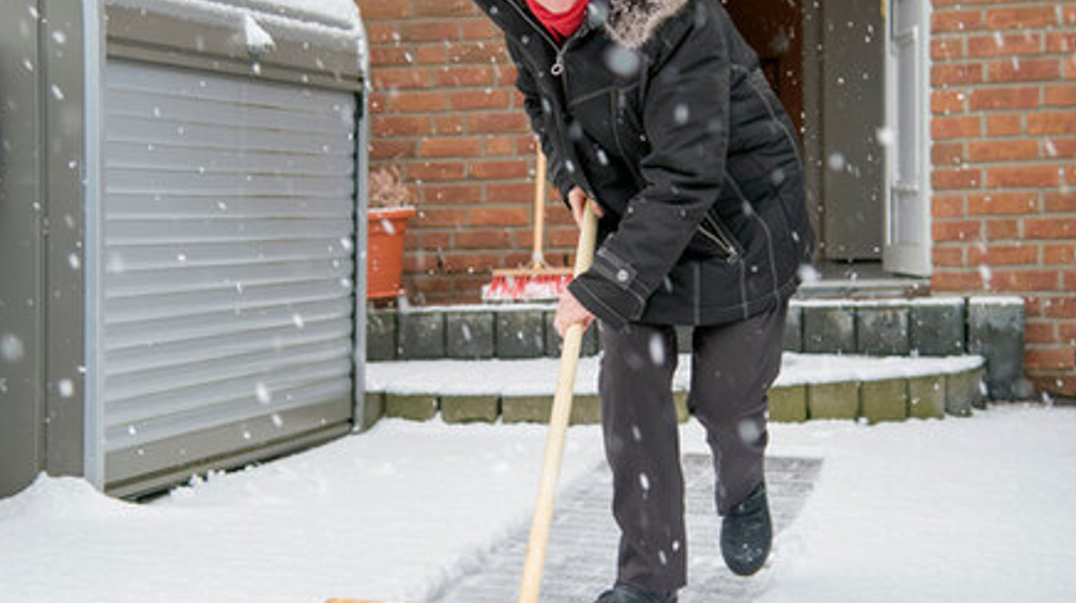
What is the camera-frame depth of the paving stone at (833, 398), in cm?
540.2
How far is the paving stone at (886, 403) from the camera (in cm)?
541.0
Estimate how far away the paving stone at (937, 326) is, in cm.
591.0
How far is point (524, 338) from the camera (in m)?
6.232
